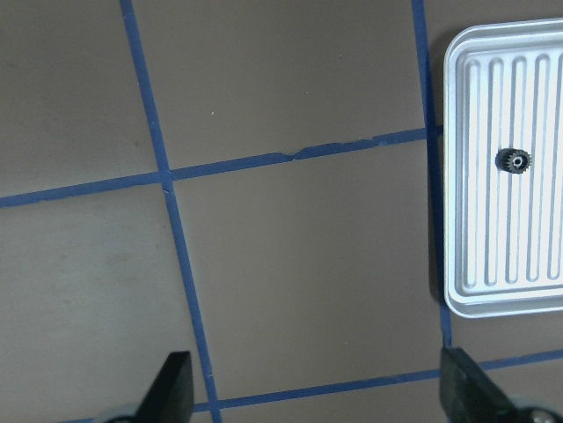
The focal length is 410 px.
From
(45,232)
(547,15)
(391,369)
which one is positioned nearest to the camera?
(547,15)

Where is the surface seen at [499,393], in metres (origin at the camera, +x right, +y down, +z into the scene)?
(0.059, 0.051, 0.113)

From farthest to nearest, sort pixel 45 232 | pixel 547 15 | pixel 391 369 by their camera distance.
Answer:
pixel 391 369 → pixel 45 232 → pixel 547 15

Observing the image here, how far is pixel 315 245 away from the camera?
382 millimetres

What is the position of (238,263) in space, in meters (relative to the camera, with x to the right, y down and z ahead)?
(-0.046, 0.051, 0.386)

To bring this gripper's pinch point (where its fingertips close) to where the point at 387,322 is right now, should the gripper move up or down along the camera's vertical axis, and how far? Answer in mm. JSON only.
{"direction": "down", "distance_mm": 51}

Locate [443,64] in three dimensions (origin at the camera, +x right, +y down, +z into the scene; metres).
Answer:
(0.134, -0.123, 0.347)

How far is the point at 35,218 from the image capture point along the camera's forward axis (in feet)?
1.23

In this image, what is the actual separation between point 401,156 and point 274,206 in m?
0.12

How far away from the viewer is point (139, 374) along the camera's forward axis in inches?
16.20

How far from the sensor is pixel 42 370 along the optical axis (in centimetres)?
41.1

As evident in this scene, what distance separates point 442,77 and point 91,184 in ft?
1.07

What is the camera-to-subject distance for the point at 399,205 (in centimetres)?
37.5

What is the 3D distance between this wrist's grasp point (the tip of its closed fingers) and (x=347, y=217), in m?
0.23

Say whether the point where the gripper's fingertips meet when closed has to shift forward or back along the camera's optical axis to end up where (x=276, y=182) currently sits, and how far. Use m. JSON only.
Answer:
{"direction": "forward", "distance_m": 0.210}

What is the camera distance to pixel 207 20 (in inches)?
13.36

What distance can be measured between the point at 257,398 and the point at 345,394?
90 mm

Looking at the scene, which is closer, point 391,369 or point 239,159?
point 239,159

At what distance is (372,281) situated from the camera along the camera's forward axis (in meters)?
0.39

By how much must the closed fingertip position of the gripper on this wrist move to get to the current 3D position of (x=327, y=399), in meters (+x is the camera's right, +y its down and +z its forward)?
(0.031, 0.136, 0.258)

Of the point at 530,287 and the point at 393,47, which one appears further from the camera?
the point at 530,287

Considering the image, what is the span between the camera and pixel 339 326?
1.314 ft

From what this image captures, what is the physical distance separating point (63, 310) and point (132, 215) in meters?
0.12

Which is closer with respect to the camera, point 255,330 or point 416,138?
point 416,138

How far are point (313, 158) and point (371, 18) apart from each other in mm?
126

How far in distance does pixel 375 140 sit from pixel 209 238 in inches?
6.91

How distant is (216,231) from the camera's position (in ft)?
1.24
